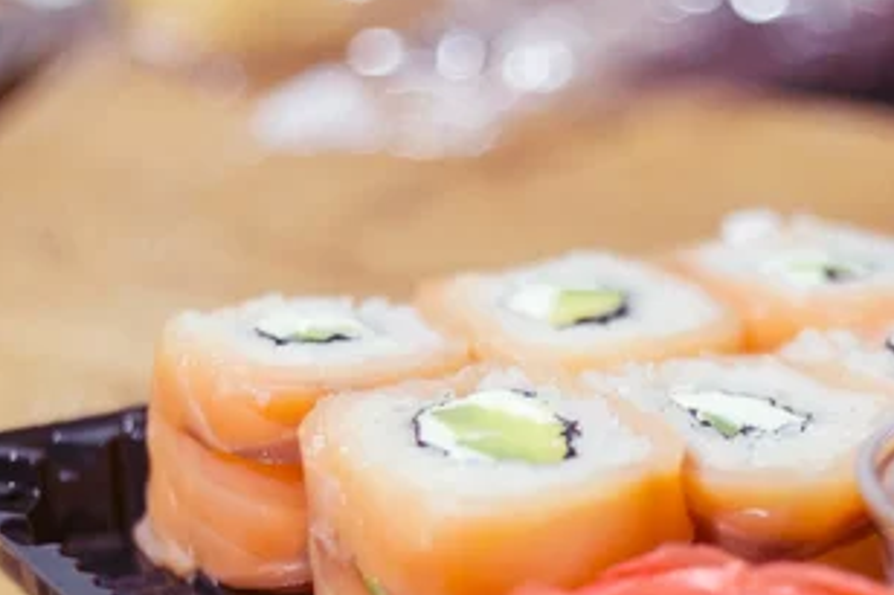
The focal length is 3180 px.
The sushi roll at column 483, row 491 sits 15.9in from the camera.
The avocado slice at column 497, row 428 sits 16.7in from the camera.
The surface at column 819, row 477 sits 16.3in from the camera.
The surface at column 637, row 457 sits 16.3in from the camera.
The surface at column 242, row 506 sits 17.4in from the camera.
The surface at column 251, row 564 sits 17.4in from the camera.
